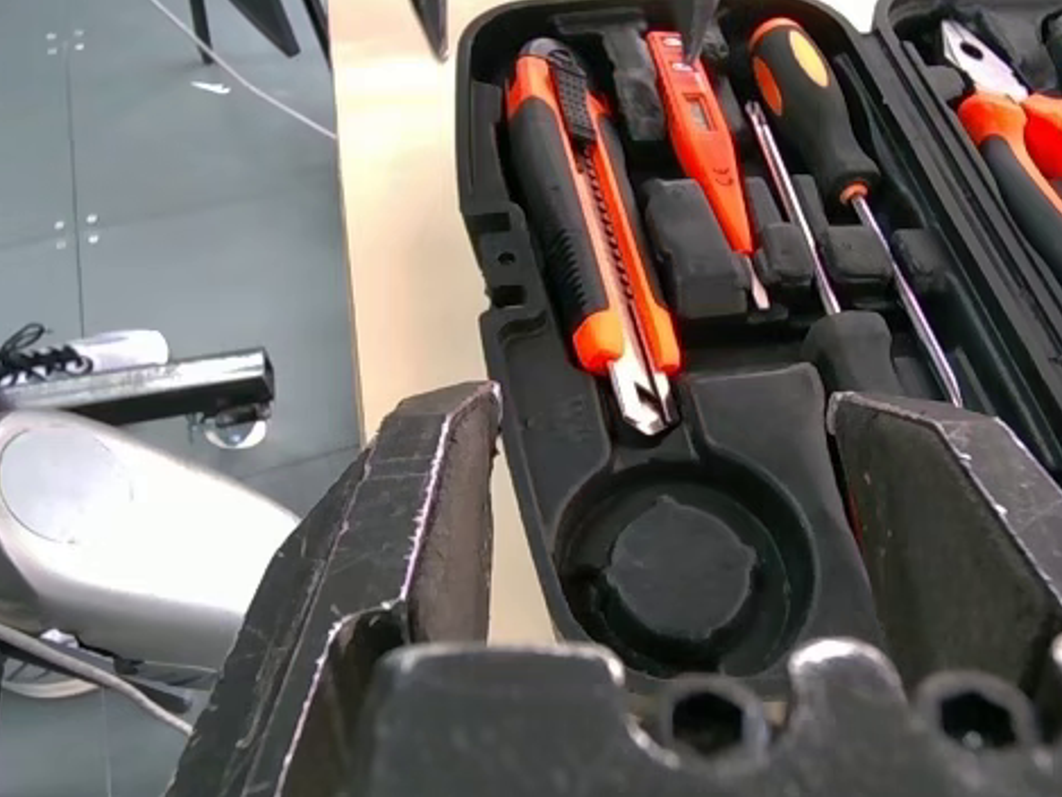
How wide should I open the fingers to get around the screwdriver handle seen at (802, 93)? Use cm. 2.2 cm
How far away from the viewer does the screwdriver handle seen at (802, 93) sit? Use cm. 29.6 cm
